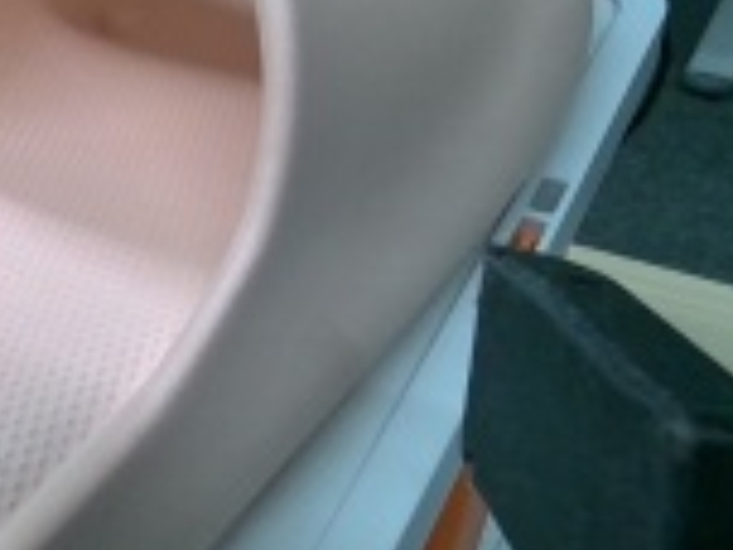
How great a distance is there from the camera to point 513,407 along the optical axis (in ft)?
0.314

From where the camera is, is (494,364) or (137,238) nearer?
(494,364)

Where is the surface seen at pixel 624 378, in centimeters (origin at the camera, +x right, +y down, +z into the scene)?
(1.8, 0.7, 8.1)

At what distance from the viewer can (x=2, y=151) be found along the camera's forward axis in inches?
6.62

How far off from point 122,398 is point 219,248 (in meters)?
0.034

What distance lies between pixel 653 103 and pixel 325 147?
5.308 ft

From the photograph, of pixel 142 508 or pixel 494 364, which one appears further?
pixel 142 508

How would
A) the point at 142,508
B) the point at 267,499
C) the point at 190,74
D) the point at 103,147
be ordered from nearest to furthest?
the point at 142,508 → the point at 267,499 → the point at 103,147 → the point at 190,74

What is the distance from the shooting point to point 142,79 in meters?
0.194

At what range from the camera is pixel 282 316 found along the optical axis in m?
0.139

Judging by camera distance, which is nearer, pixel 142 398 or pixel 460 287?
pixel 142 398

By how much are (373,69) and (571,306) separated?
0.065 m

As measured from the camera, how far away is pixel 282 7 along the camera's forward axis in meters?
0.128

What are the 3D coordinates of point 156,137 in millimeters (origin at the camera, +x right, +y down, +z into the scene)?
(-37, -24, 181)

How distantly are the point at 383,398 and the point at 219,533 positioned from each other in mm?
35

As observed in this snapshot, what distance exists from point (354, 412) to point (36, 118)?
0.076m

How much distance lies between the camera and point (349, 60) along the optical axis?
0.461ft

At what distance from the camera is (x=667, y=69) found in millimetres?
1745

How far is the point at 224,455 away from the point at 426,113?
5.9cm

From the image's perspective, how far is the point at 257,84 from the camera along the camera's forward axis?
19.4cm

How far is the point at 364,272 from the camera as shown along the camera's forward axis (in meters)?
0.153

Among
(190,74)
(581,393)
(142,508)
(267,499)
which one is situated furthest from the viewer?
(190,74)

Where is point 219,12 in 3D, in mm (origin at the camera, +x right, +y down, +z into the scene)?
(-30, -54, 212)
